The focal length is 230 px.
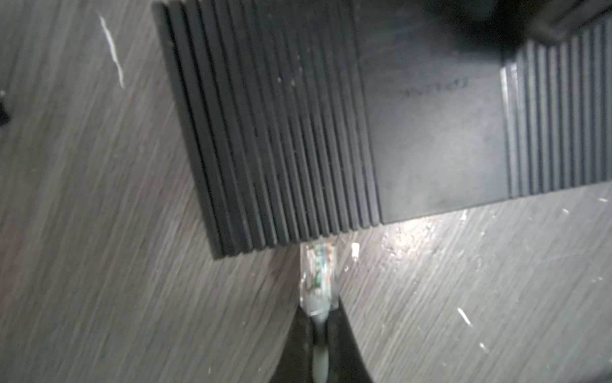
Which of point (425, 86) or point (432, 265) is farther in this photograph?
point (432, 265)

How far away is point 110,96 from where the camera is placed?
8.8 cm

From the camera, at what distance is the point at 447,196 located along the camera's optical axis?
65 millimetres

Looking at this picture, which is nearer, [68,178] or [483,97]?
[483,97]

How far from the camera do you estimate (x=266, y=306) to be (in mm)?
101

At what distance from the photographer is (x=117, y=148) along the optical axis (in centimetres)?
9.1

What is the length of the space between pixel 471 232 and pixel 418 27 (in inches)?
3.09

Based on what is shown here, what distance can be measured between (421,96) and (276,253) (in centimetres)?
7.5

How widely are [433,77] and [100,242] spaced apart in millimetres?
135

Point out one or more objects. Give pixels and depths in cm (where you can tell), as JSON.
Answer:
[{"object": "plug", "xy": [318, 269], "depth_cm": 7.7}, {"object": "switch", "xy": [302, 126]}]

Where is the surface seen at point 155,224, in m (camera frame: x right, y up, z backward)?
(-0.061, -0.012, -0.096)

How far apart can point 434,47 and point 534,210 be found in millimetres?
82

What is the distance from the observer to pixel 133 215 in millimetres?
96

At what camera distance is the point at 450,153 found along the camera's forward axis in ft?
0.207

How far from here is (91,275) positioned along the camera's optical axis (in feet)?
0.331

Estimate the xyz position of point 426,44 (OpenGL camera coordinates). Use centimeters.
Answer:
(3.3, 3.8, -5.8)

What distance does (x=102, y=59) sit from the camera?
8.6 centimetres
